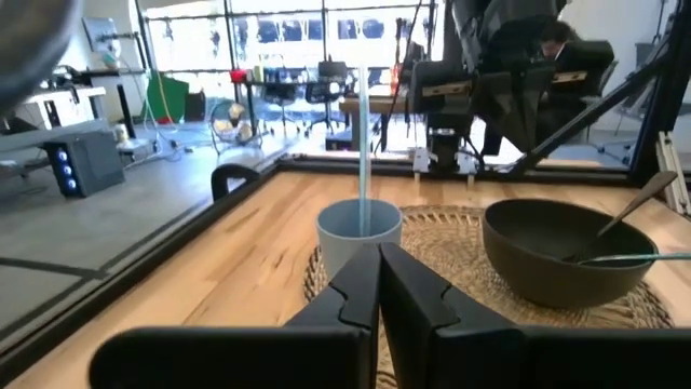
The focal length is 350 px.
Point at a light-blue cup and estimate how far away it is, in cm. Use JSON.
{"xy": [341, 241], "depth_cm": 28.9}
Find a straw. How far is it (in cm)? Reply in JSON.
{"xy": [365, 168], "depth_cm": 35.5}
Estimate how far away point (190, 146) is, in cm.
444.1
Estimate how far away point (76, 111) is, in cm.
321.3
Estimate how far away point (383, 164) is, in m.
0.792
